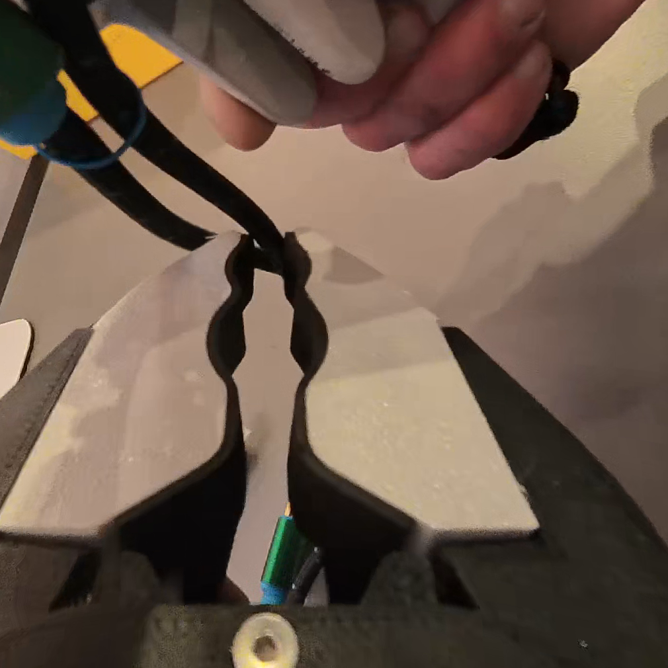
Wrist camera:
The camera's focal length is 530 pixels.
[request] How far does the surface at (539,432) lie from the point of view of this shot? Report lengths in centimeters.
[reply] 8.1 centimeters.
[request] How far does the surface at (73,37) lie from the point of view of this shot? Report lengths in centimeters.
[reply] 5.7 centimeters.
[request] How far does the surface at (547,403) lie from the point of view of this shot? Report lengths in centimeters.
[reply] 20.6 centimeters.
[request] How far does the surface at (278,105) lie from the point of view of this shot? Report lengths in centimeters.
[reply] 11.4 centimeters.
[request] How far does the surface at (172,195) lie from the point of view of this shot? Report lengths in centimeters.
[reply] 37.4 centimeters.
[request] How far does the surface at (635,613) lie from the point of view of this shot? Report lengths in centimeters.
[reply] 6.3 centimeters.
